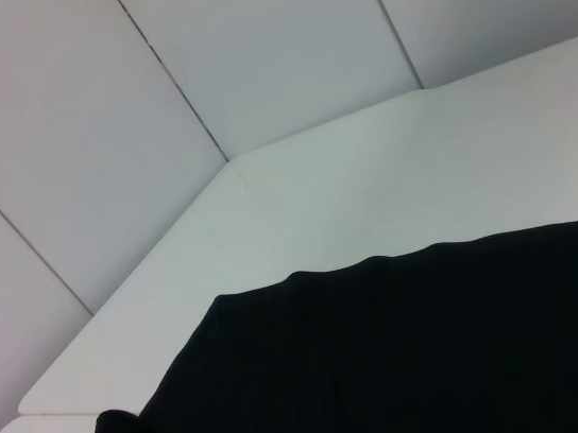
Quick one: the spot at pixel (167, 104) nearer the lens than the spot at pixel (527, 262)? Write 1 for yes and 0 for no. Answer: 0
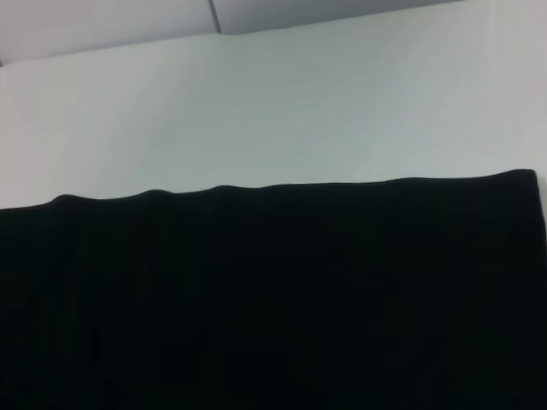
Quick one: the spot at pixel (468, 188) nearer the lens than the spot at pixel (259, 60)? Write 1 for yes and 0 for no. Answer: 1
